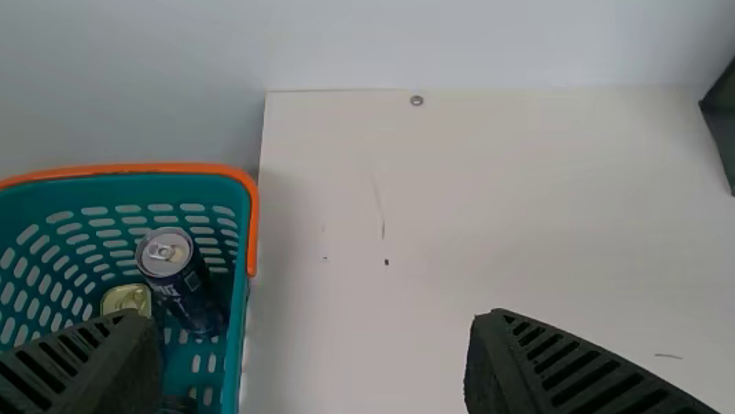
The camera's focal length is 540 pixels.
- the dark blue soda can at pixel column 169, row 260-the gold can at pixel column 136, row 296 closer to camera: the dark blue soda can
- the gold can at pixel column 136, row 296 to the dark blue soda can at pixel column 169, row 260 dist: 4.9 inches
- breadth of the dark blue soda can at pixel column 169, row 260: 2.2 inches
